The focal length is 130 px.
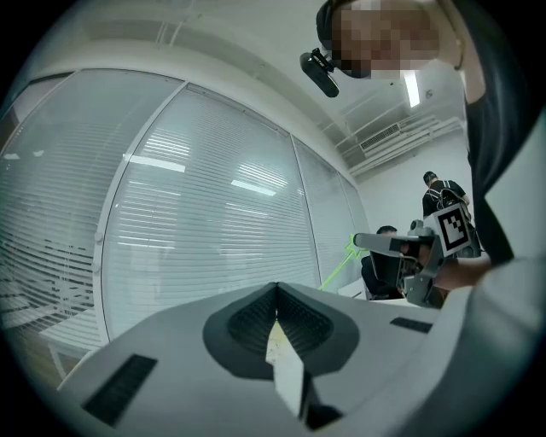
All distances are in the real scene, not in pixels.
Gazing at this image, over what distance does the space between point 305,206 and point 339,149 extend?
2.971 m

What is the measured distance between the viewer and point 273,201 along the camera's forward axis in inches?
31.55

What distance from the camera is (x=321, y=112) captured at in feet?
6.919

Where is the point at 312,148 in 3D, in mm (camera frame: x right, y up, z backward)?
(541, 967, -1611)

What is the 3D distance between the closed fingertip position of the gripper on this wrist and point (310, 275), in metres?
0.807

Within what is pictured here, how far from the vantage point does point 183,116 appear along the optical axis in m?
0.546

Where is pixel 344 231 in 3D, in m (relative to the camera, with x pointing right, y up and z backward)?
(0.817, -0.160, -1.375)

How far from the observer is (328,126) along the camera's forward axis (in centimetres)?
242.0

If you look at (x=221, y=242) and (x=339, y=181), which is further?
(x=339, y=181)

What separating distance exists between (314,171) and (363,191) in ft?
7.214

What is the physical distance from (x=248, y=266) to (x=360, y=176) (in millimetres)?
3549

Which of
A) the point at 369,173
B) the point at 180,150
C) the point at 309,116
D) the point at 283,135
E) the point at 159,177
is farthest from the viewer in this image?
the point at 369,173

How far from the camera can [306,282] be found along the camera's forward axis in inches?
29.72

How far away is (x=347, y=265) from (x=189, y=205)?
143.9 centimetres

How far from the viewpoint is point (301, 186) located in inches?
42.30

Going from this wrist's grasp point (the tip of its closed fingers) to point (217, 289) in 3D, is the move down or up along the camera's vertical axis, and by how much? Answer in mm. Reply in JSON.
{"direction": "down", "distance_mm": 228}

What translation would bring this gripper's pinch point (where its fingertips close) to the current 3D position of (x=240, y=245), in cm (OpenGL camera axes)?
(-16.1, -7.3, -46.2)

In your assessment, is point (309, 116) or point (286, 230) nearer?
point (286, 230)

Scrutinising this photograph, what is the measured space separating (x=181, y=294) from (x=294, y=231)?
693 mm

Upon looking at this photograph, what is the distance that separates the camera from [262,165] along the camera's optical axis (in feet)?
2.779

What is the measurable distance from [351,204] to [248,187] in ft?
6.195

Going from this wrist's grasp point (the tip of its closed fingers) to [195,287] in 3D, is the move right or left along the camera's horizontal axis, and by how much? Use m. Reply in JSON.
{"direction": "left", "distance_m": 0.293}

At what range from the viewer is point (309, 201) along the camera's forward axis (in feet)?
3.502

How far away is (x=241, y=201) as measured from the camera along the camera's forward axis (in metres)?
0.653

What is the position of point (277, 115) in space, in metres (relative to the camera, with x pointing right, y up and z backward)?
(0.050, 1.224, -1.300)

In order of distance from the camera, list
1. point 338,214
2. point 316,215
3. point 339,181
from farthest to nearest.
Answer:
1. point 339,181
2. point 338,214
3. point 316,215

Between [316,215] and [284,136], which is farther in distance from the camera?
[284,136]
